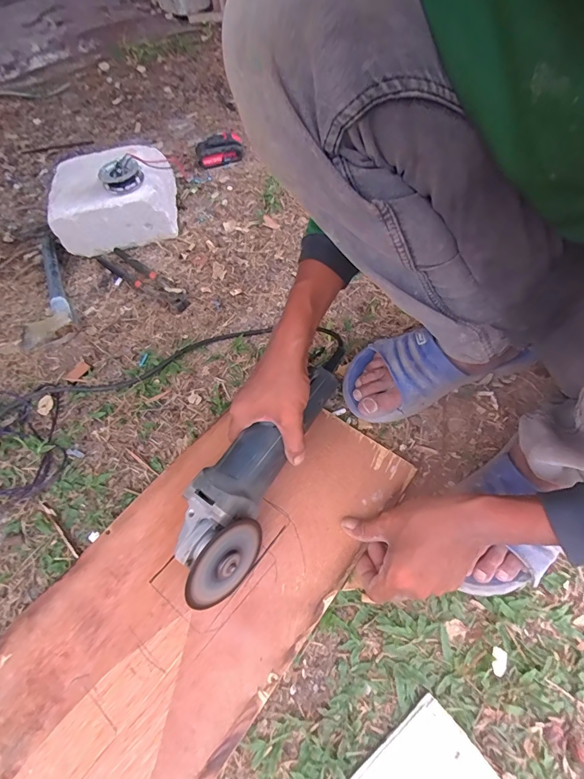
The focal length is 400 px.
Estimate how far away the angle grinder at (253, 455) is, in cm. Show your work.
Endpoints: (319, 328), (190, 607)
Actual size: about 34.9 cm
Size in pixels = sqrt((319 - 190)^2 + (607 - 328)^2) = 307 px
Depth = focal length * actual size / size in pixels = 400 * 34.9 / 307 = 45.5 cm
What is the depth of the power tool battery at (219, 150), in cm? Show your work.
Endpoints: (196, 155), (242, 144)
Actual size: about 11.2 cm
Size in pixels = sqrt((242 - 196)^2 + (155 - 144)^2) = 47 px
Depth = focal length * actual size / size in pixels = 400 * 11.2 / 47 = 95.3 cm
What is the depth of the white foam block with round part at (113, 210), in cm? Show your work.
Endpoints: (48, 200), (176, 200)
Actual size: about 24.9 cm
Size in pixels = 176 - 48 = 128 px
Depth = focal length * actual size / size in pixels = 400 * 24.9 / 128 = 77.8 cm
